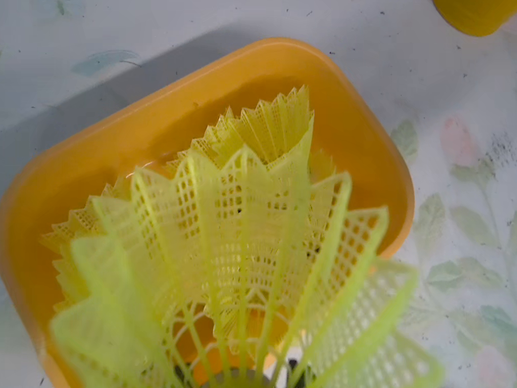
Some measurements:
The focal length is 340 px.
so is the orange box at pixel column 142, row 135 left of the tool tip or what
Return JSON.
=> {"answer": true}
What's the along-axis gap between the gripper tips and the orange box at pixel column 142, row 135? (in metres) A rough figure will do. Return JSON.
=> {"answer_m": 0.16}
